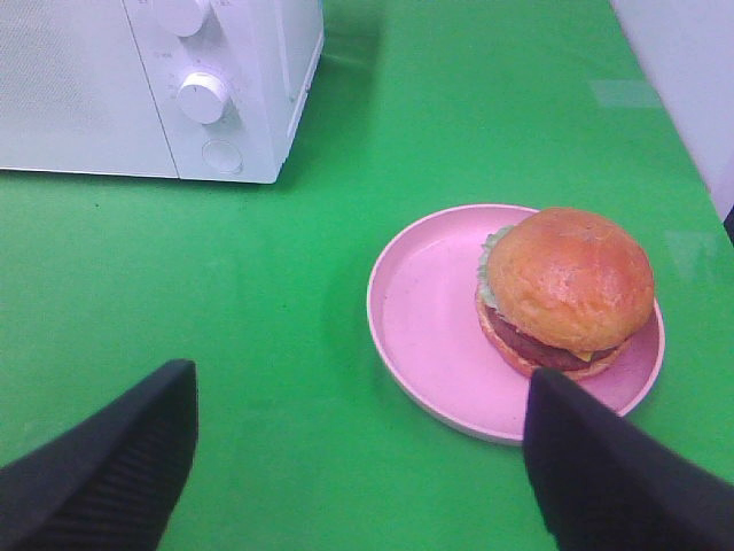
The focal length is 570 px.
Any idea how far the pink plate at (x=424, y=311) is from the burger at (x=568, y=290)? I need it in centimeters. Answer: The distance is about 12.8 centimeters.
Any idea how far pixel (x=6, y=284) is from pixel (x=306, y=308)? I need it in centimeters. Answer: The distance is about 24.7 centimeters.
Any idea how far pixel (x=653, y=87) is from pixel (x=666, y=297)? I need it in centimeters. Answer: The distance is about 32.1 centimeters.
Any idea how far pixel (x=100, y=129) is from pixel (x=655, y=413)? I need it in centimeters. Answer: The distance is about 48.9 centimeters.
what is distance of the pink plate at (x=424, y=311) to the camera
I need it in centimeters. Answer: 44.3 centimeters.
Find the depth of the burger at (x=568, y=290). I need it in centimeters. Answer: It's roughly 34.2 centimeters from the lens.
